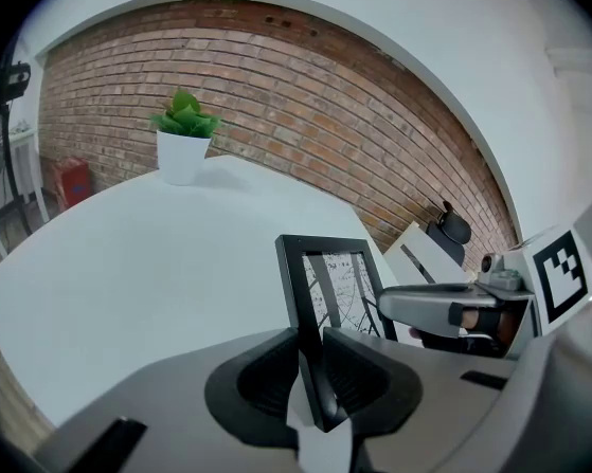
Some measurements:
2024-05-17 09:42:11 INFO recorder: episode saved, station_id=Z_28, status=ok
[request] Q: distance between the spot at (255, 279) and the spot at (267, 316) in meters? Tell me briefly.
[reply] The estimated distance from the spot at (267, 316) to the spot at (255, 279) is 0.049 meters.
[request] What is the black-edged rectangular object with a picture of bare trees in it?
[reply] A picture frame
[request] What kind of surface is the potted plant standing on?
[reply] A white tabletop
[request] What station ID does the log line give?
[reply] Z_28
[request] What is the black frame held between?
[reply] The black gripper fingers
